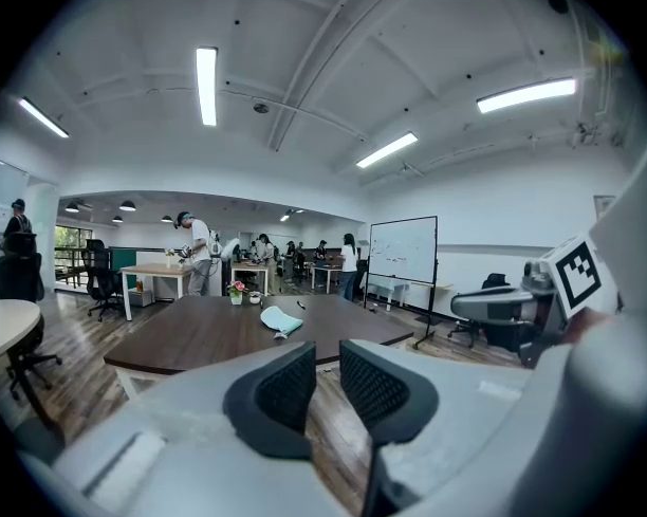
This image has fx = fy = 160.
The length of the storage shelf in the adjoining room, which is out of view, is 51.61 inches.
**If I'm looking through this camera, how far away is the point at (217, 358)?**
approximately 1.3 ft

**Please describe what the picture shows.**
The picture shows a wide-angle view of a bright indoor workspace, with a gripper in the foreground, tables, office chairs, a whiteboard and several people in the background.

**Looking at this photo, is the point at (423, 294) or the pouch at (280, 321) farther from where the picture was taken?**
the point at (423, 294)

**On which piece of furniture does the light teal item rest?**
The light teal item rests on the dark brown table.

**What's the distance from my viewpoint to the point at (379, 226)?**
approximately 8.5 ft

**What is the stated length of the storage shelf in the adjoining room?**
The stated length of the storage shelf is 51.61 inches.

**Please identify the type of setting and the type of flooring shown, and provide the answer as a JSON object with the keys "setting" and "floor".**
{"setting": "indoor open workspace", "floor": "wood-look planks"}

